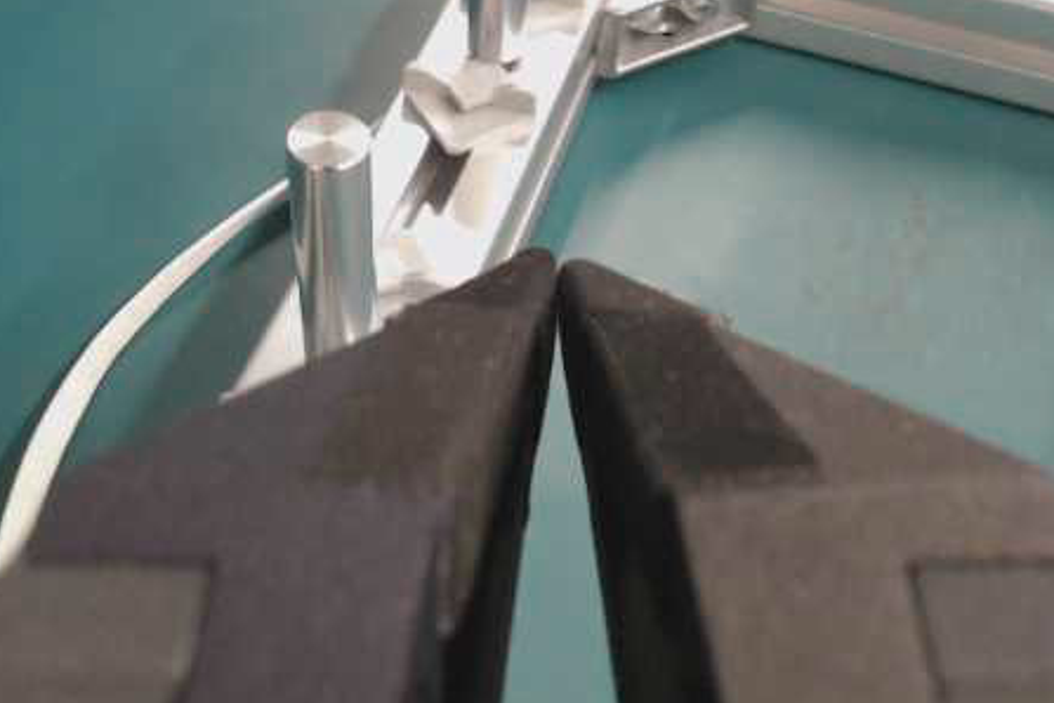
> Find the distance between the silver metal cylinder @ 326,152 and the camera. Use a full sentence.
The photo places the silver metal cylinder @ 326,152 at a depth of 20.6cm.
